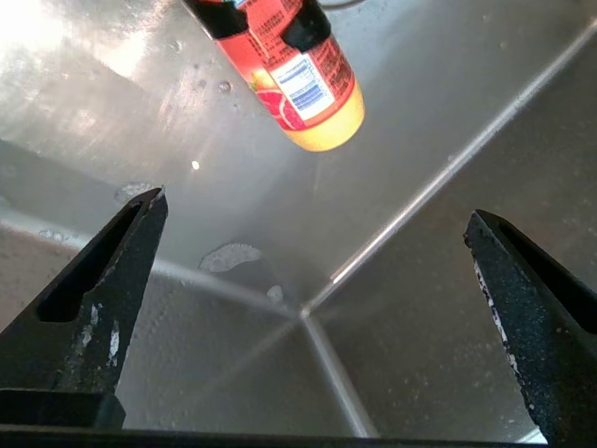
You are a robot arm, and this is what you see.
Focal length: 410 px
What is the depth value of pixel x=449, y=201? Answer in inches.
Looks like 15.2 in.

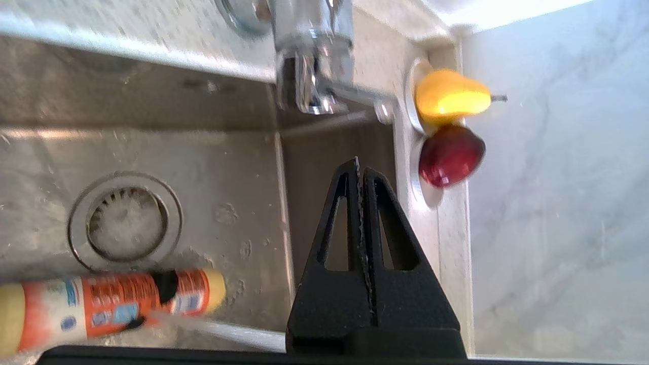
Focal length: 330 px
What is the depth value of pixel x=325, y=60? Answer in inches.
Looks like 7.1 in.

